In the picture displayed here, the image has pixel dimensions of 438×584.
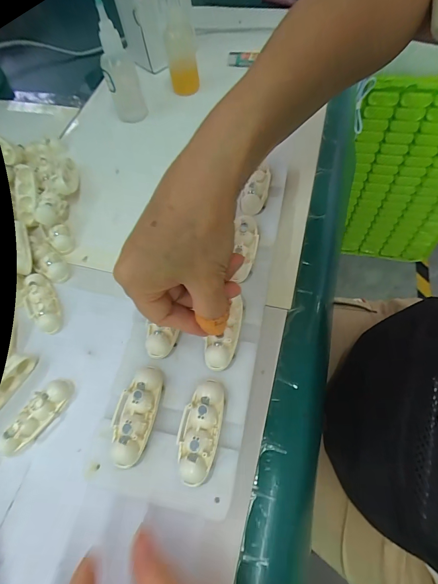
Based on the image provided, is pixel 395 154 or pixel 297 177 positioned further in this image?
pixel 395 154

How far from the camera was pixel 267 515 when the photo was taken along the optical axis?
20.2 centimetres

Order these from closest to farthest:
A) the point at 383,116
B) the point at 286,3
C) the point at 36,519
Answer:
the point at 36,519 → the point at 286,3 → the point at 383,116

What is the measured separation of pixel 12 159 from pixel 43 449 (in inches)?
12.52

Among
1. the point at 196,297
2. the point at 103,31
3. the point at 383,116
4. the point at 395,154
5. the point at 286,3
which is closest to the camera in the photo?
the point at 196,297

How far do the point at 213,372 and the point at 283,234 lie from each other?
0.476ft

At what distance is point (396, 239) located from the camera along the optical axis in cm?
111.9

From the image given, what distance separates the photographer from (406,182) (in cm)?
94.0

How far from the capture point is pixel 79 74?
1.622ft

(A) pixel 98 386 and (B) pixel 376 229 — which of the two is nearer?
(A) pixel 98 386

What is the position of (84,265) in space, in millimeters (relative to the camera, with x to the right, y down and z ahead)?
(-132, -26, 305)

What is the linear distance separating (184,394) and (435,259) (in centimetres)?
128.6

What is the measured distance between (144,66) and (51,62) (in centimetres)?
17.4

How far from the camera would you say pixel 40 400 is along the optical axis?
23.3 centimetres

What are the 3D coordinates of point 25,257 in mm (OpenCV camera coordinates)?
(-179, -32, 287)

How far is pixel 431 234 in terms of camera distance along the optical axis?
1072 mm

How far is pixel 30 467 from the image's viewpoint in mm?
226

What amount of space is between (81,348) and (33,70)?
0.502 m

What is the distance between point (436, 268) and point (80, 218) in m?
1.289

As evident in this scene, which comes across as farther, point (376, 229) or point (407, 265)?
point (407, 265)

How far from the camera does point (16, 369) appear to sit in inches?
9.57

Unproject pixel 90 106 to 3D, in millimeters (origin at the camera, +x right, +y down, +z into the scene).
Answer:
(-167, -240, 401)

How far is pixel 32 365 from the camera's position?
0.848 feet
